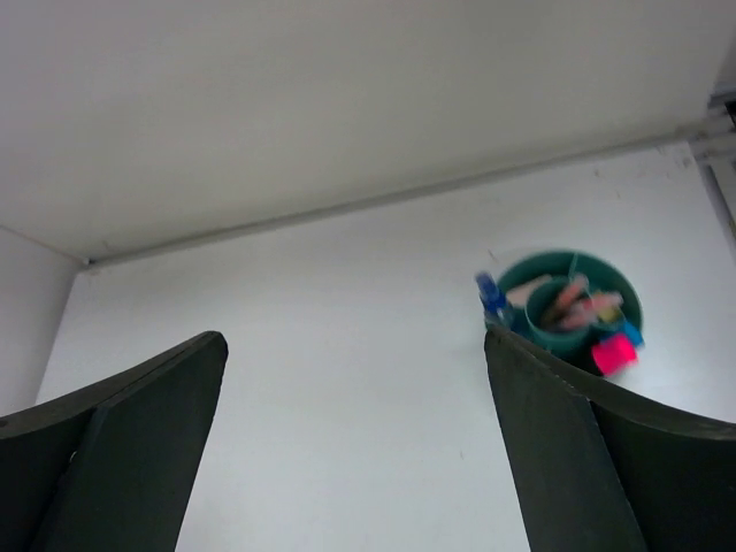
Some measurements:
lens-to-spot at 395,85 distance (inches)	21
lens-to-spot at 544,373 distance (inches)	4
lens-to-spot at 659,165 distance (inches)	23
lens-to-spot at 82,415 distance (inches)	3
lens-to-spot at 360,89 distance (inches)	21
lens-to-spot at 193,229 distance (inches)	33
